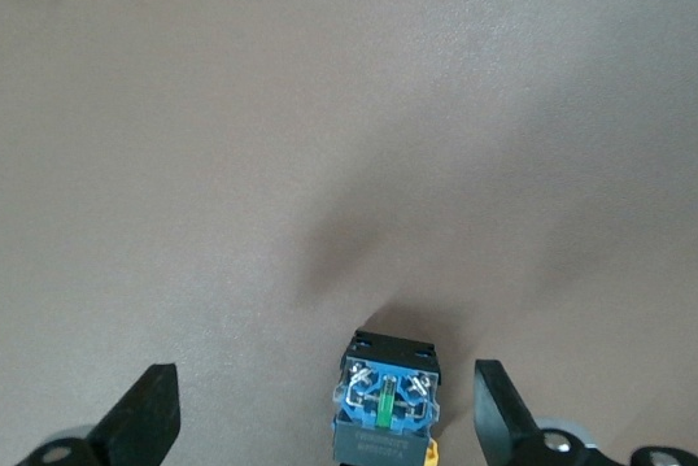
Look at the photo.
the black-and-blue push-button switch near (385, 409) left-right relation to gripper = Right
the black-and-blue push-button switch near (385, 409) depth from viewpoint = 17.0 centimetres
